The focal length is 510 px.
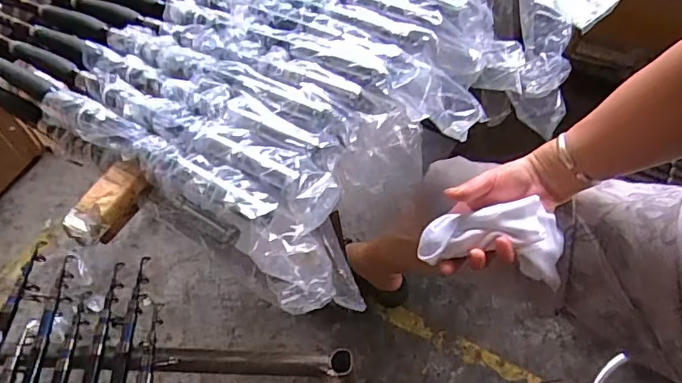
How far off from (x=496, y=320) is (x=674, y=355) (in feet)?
1.85

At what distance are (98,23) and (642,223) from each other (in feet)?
2.09

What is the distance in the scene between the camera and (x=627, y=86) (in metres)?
0.45

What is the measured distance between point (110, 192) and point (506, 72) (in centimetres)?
44.4

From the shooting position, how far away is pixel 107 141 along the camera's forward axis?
0.51 m

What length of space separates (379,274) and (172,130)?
528 mm

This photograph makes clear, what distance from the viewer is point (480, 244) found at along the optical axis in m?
0.51

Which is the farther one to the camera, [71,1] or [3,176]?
[3,176]

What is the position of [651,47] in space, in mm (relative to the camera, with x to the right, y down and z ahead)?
(624, -290, 1023)

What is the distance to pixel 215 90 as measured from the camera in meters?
0.53

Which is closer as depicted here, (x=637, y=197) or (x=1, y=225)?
(x=637, y=197)

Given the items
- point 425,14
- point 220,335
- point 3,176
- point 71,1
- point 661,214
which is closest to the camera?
point 661,214

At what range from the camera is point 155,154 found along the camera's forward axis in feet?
1.63

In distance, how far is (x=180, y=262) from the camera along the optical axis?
1.12 metres

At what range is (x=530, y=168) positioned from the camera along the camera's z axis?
0.53 metres

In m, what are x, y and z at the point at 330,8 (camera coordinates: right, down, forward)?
(-0.012, -0.212, 0.588)

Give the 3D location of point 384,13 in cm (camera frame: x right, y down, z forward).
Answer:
(5.0, -20.4, 58.3)

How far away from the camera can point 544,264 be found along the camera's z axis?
0.51 m

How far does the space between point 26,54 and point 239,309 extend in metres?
0.64

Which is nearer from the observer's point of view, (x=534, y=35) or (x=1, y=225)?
(x=534, y=35)

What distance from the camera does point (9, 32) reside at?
61.2 centimetres

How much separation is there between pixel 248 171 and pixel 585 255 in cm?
34.4

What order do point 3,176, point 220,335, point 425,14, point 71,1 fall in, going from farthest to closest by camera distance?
point 3,176, point 220,335, point 71,1, point 425,14
